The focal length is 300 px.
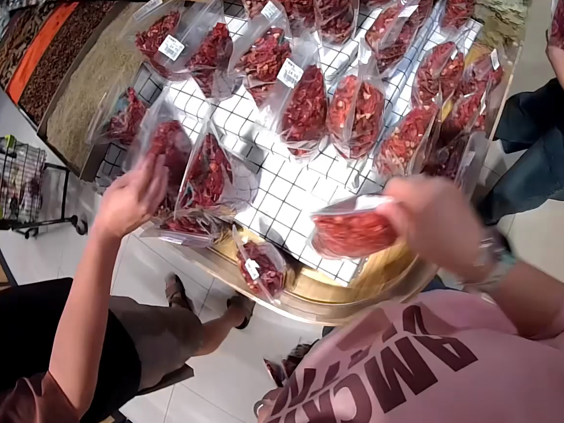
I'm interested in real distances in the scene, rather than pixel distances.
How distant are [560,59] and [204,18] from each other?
766 mm

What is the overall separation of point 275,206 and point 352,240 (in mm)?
295

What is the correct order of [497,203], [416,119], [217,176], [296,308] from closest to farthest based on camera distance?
[416,119], [217,176], [296,308], [497,203]

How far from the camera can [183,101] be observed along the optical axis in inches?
24.47

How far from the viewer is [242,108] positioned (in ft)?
1.937

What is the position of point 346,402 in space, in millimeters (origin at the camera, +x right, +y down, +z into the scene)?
(44, 159, 209)

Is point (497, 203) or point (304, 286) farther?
point (497, 203)

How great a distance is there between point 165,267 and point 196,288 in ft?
0.664

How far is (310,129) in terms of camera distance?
1.383 feet

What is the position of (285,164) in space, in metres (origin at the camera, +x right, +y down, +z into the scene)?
(0.004, -0.093, 0.603)

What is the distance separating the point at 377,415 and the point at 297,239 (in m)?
0.416

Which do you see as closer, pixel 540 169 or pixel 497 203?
pixel 540 169

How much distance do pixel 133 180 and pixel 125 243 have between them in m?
1.262

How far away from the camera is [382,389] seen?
0.194 meters

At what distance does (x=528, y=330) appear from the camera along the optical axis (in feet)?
0.683

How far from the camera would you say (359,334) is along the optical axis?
0.363m

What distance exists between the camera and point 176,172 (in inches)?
19.87

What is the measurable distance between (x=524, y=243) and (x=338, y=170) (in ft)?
4.631

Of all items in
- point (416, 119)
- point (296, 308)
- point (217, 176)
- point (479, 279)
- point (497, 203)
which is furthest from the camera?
point (497, 203)

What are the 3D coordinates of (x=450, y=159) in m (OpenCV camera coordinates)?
(0.292, -0.097, 0.466)

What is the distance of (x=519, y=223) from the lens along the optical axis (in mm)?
1213

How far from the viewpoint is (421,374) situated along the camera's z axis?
0.181 m
